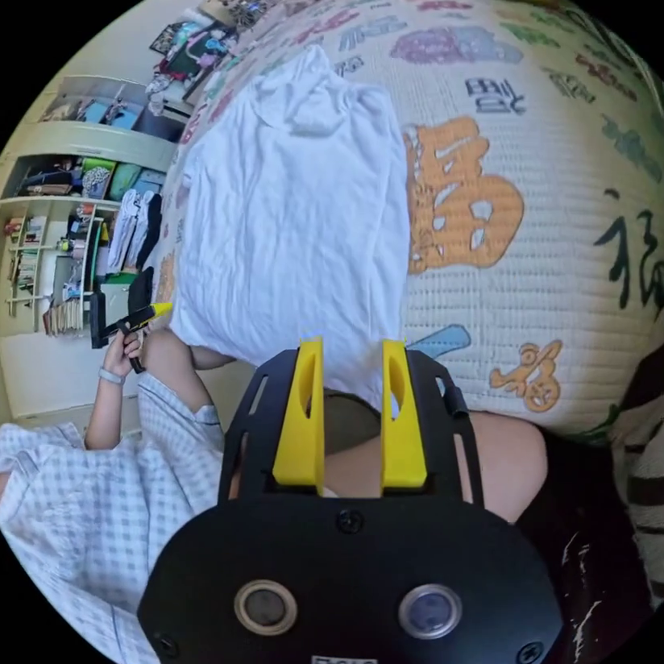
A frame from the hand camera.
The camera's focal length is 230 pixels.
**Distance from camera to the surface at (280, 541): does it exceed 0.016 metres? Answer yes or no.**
Yes.

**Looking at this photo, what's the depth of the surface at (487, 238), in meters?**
0.155 metres.

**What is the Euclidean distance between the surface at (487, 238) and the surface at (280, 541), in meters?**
0.225 metres.

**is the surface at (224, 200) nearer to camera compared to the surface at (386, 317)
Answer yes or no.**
No.

